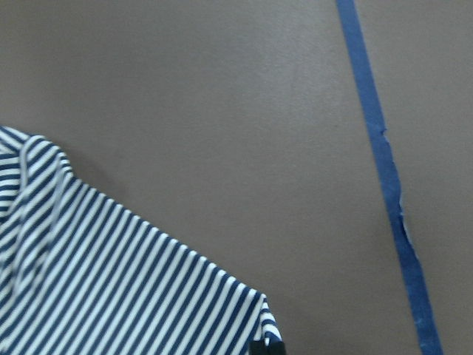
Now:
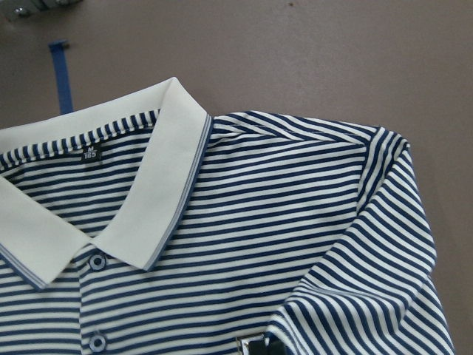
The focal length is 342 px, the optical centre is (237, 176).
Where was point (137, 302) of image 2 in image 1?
out of view
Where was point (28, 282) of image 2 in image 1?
out of view
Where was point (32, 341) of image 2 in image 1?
out of view
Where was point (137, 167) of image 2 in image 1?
out of view
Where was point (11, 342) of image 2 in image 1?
out of view
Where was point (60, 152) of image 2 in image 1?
out of view
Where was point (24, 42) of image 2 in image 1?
out of view
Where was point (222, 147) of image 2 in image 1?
out of view
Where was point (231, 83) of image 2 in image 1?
out of view
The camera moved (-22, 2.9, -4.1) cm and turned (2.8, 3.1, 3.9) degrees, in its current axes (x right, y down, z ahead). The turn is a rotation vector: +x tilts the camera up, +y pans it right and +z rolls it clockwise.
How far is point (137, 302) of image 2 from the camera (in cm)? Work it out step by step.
Match in image 1: out of view, so can't triangulate
Depth ≈ 22.6 cm
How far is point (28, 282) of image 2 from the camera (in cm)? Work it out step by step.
Match in image 1: out of view, so can't triangulate
Depth ≈ 22.5 cm
